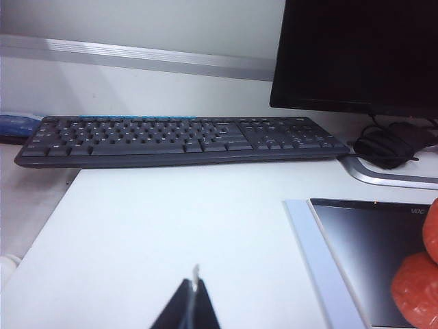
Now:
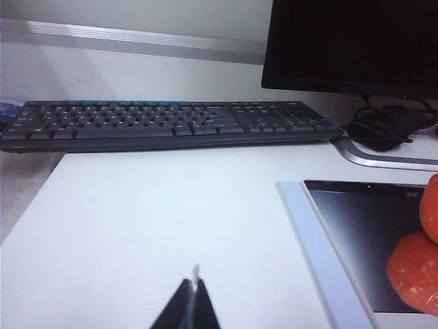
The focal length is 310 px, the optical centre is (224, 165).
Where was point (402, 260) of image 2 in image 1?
[405, 281]
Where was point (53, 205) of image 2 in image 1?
[71, 221]
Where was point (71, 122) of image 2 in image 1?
[87, 138]
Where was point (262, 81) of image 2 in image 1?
[271, 99]
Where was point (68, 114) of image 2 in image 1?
[83, 130]
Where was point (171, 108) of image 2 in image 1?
[182, 124]
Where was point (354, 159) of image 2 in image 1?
[360, 177]
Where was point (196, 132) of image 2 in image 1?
[205, 149]
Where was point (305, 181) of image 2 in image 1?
[311, 200]
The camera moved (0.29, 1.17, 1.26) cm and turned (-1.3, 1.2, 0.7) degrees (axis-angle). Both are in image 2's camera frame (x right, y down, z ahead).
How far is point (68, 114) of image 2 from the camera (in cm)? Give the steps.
Match in image 1: (83, 130)
Lens distortion: small
Without the rotation = (83, 130) rotated by (1.3, -1.2, -0.7) degrees = (74, 124)
Parallax in y = 124 - 114 = 10 px
Pixels from centre = 124 - 165 = -41 px
Depth = (focal length · move down - pixels from centre · move ahead) / parallax = (310 · 1.17 - (-41) · 1.26) / 10 = (362.7 - (-51.66)) / 10 = 414.36 / 10 = 41.4 cm
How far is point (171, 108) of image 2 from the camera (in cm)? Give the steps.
Match in image 1: (182, 124)
Lens distortion: small
Without the rotation = (182, 124) rotated by (1.3, -1.2, -0.7) degrees = (175, 117)
Parallax in y = 117 - 108 = 9 px, too small to triangulate
Depth ≈ 45.8 cm
